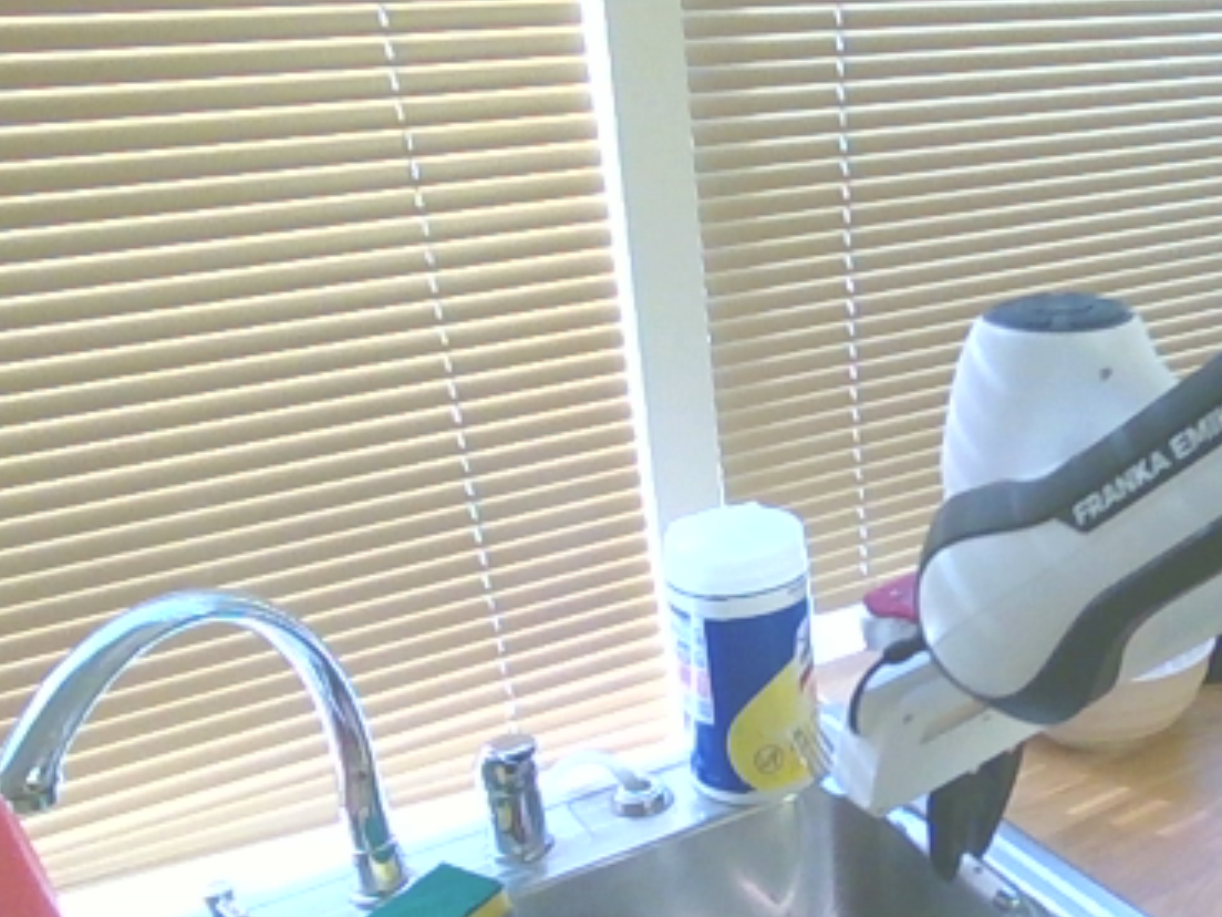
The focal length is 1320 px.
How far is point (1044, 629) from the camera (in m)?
0.498
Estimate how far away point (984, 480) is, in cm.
61.0
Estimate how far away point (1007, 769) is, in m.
0.752
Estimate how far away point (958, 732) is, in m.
0.685
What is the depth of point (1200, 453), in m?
0.441
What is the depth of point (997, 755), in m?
0.739
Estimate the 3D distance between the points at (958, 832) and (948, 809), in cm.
1.6
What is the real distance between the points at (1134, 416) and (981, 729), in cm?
20.2
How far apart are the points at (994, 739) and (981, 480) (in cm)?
16.6
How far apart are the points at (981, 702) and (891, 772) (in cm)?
6.6
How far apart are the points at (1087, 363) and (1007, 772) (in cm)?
27.1
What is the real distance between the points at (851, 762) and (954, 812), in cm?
11.4
